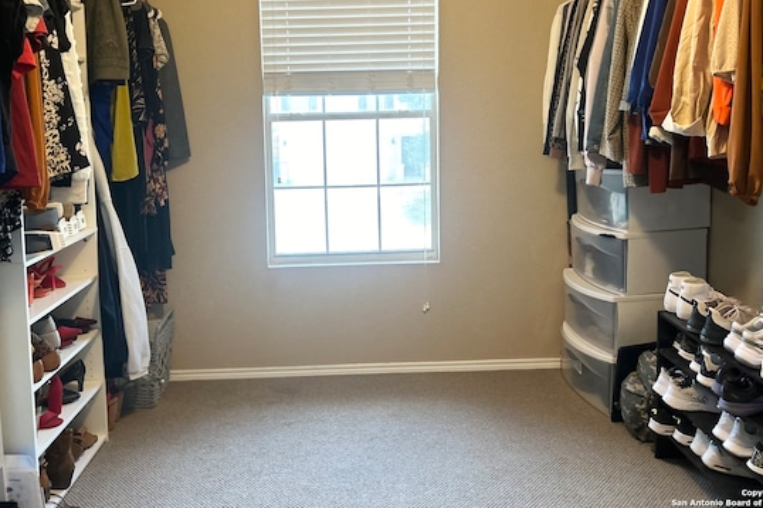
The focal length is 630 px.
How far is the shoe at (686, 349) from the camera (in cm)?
214.1
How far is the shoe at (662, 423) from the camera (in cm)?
219.9
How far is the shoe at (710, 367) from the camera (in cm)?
196.9
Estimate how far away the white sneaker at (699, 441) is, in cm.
201.4
